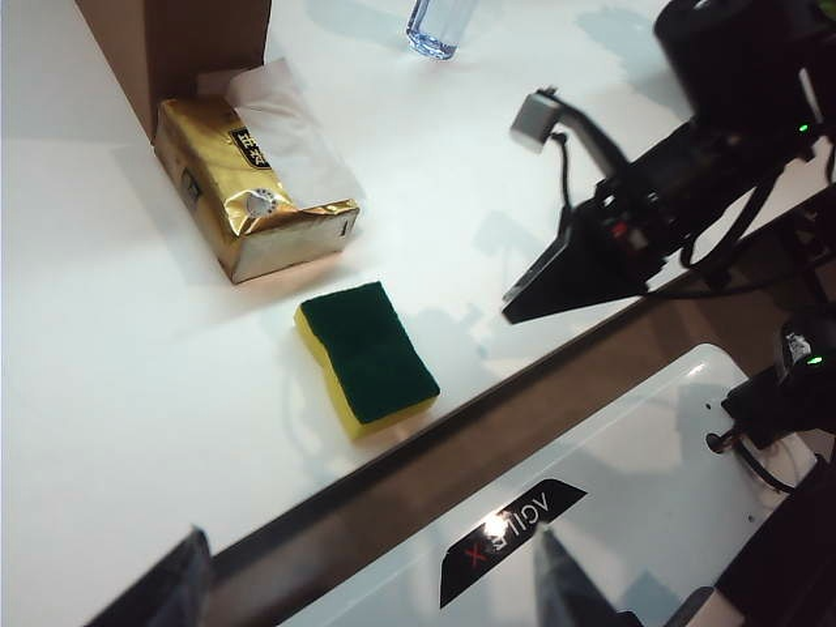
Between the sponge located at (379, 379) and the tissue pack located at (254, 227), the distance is 13.7 centimeters.
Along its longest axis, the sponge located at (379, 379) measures 10.5 centimeters.
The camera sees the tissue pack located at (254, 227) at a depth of 41.3 centimeters.
